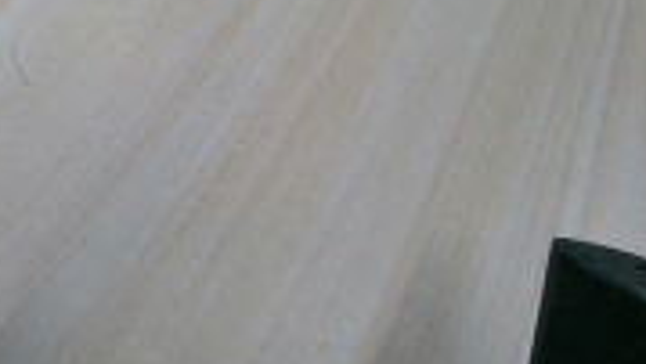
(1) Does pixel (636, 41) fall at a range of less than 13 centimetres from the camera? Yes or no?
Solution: No.
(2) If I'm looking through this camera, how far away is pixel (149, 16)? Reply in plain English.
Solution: Pixel (149, 16) sits 14.5 centimetres from the camera.
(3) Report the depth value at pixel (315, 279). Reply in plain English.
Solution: The distance from the camera to pixel (315, 279) comes out to 12.5 centimetres.
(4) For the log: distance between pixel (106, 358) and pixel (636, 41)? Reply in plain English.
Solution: As the crow flies, pixel (106, 358) to pixel (636, 41) is 11.8 centimetres.
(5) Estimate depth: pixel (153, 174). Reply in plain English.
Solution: Looking through the camera, pixel (153, 174) is about 12.8 centimetres away.
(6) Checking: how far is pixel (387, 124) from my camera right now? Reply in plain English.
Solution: Seen from the camera, pixel (387, 124) lies at a depth of 14.4 centimetres.
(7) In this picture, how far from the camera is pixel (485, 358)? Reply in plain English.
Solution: The photo places pixel (485, 358) at a depth of 12.5 centimetres.
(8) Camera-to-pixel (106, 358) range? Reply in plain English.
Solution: Relative to the camera, pixel (106, 358) sits at a depth of 11.0 centimetres.
